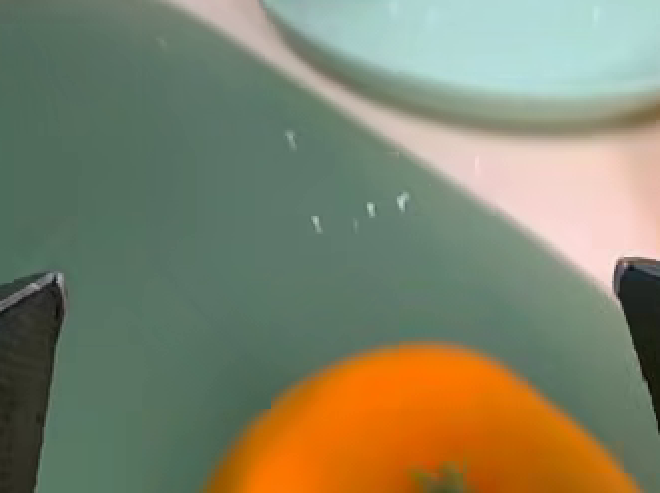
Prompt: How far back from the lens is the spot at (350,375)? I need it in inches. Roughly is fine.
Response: 5 in.

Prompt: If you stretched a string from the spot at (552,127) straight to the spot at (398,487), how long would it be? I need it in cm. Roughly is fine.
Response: Roughly 18 cm.

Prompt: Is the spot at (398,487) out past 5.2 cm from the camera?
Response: Yes.

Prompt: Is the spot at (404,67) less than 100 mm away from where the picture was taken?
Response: No.

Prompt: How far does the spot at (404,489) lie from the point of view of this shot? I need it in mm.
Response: It's 112 mm away.

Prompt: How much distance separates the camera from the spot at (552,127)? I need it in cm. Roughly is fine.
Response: It's about 26 cm away.

